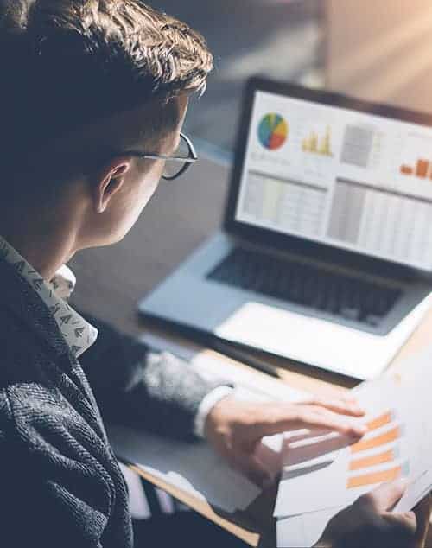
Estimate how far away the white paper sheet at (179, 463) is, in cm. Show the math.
Edges: (110, 426), (255, 499)
True size ≈ 20.2 cm
Size in pixels = √((255 - 110)² + (499 - 426)²) = 162 px
Focal length ≈ 1200 px
Distance = focal length · true size / size in pixels = 1200 · 20.2 / 162 = 149.6 cm
